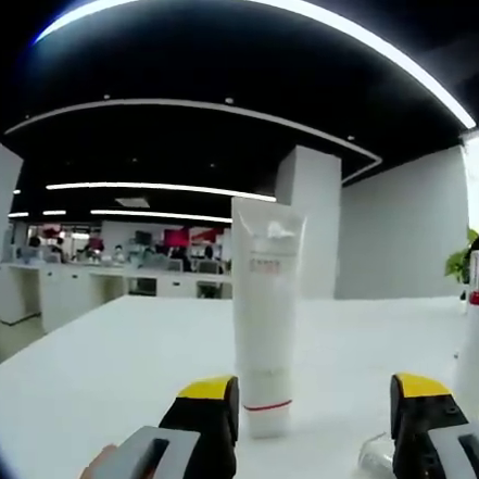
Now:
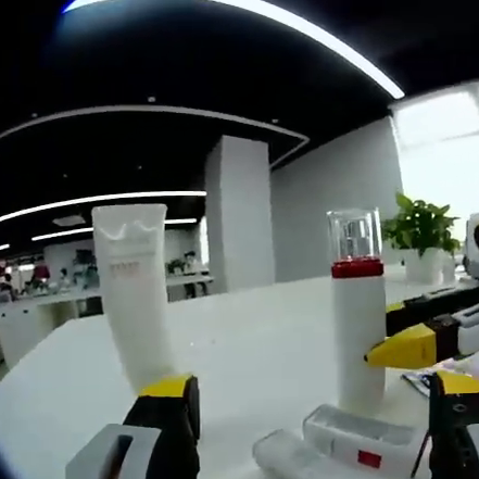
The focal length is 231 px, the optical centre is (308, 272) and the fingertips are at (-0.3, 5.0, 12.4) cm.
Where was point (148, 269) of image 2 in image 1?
[287, 270]
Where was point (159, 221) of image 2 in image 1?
[299, 226]
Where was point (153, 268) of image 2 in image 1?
[292, 270]
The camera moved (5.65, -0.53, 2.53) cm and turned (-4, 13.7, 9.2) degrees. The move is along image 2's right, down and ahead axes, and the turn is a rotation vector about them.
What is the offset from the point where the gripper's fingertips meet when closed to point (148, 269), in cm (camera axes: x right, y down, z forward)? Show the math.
In image 1: (287, 270)
Lens distortion: too large to triangulate
Depth by eye: about 13.3 cm
Right of the camera: about -11.2 cm
Down from the camera: about -0.2 cm
From the fingertips = (right, down, depth) - fingertips = (-11.2, -0.2, 13.3) - (-0.3, 5.0, 12.4) = (-10.9, -5.2, 0.9) cm
Between the fingers? no
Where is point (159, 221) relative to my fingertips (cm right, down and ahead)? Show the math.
In image 1: (299, 226)
Lens distortion: too large to triangulate
Depth by eye: about 14.2 cm
Right of the camera: about -11.1 cm
Down from the camera: about -3.8 cm
From the fingertips = (right, down, depth) - fingertips = (-11.1, -3.8, 14.2) - (-0.3, 5.0, 12.4) = (-10.8, -8.8, 1.8) cm
Between the fingers? no
